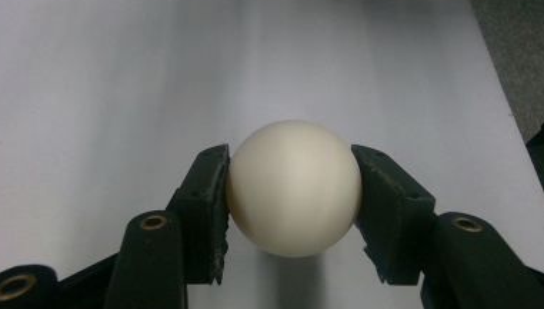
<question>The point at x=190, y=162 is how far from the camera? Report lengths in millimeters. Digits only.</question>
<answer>147</answer>
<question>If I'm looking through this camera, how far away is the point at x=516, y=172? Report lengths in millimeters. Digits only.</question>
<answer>142</answer>
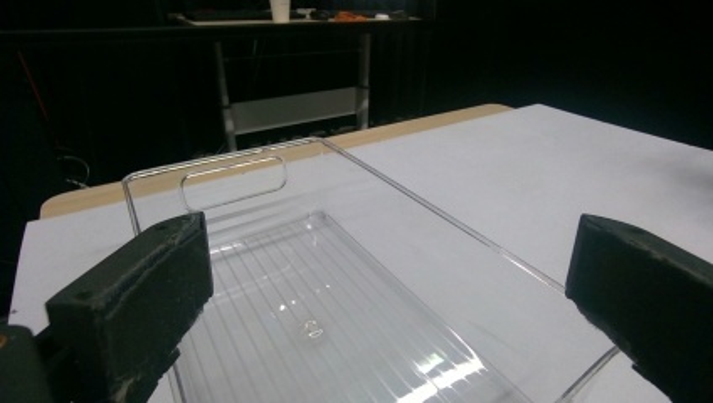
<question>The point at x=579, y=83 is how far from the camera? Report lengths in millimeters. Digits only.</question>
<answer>753</answer>
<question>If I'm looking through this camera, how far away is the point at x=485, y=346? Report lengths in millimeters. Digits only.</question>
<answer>234</answer>
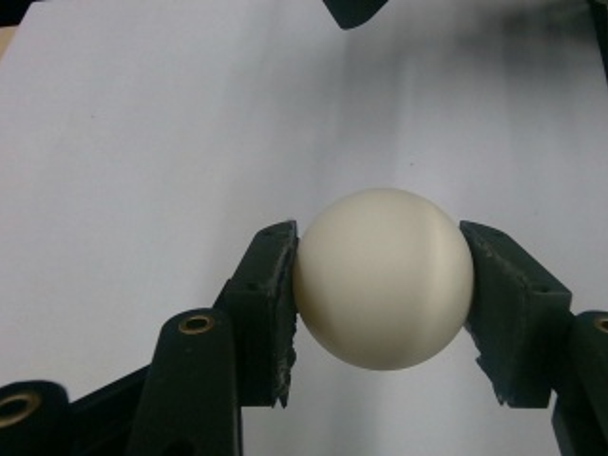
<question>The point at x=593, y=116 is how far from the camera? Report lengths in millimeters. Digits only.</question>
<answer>235</answer>
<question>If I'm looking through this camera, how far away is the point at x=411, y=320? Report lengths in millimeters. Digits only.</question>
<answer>79</answer>
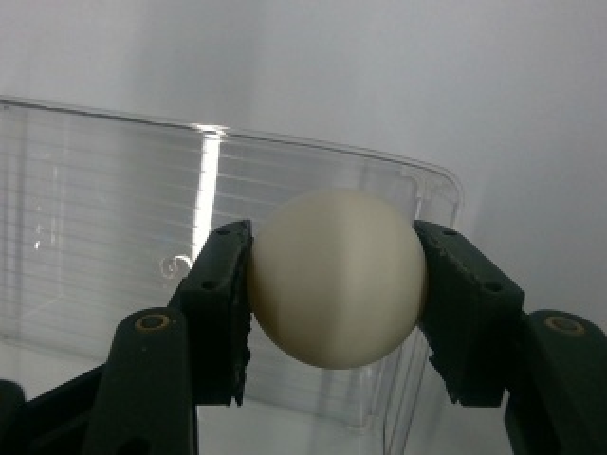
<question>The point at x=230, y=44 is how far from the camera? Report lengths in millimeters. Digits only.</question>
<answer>210</answer>
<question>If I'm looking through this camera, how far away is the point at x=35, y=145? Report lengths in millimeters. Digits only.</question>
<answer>238</answer>
